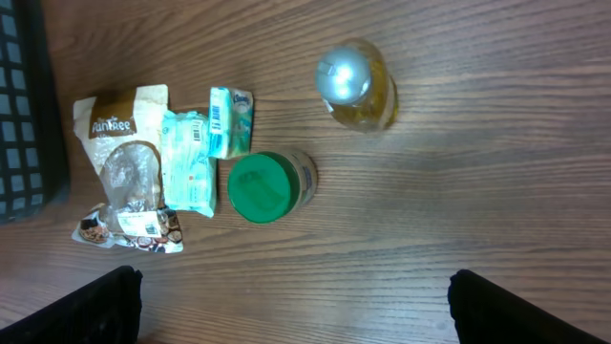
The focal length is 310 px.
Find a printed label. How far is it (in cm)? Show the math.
Location: (138, 224)
Edge pixels: (119, 224), (158, 224)
Apparent span = 158 − 119 = 39 px
True span ≈ 5.3 cm
Distance from the camera = focal length × true span / apparent span = 310 × 5.3 / 39 = 42.1 cm
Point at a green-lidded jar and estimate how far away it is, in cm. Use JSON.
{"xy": [272, 182], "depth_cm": 27.9}
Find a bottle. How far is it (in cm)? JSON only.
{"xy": [355, 84], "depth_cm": 16.8}
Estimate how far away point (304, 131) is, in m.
0.351
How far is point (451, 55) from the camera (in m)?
0.293
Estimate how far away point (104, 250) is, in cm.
48.8
